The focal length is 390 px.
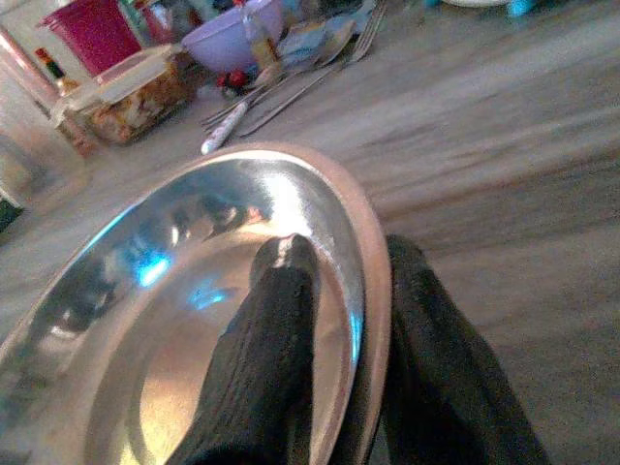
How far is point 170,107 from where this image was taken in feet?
1.521

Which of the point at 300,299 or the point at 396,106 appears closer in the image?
the point at 300,299

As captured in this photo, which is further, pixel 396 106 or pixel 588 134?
pixel 396 106

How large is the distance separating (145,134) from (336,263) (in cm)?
39.5

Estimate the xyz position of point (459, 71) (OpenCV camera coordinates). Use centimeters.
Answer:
(9.1, -9.5, 24.1)

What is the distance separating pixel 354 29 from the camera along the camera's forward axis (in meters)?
0.369

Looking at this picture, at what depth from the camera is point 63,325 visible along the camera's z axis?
0.533 feet

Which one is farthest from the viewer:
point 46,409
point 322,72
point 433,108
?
point 322,72

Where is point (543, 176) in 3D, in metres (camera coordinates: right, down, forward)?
(0.088, -0.019, 0.149)

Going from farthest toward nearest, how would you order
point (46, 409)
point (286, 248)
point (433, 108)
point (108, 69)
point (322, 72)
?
point (108, 69)
point (322, 72)
point (433, 108)
point (46, 409)
point (286, 248)

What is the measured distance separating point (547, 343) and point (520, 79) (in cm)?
15.4

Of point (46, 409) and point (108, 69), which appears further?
point (108, 69)

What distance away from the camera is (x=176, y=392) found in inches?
5.61

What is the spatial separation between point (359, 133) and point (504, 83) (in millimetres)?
81

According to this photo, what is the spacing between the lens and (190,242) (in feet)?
0.569

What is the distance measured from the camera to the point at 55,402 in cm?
15.0

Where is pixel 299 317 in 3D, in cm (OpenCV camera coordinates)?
(-0.2, 1.6, 6.8)

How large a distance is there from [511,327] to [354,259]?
55 millimetres

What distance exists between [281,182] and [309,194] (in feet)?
0.047

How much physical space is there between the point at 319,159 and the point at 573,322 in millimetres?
84

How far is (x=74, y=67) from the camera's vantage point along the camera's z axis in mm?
565

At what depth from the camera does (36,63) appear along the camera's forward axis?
1.822 ft

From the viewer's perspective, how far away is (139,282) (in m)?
0.176
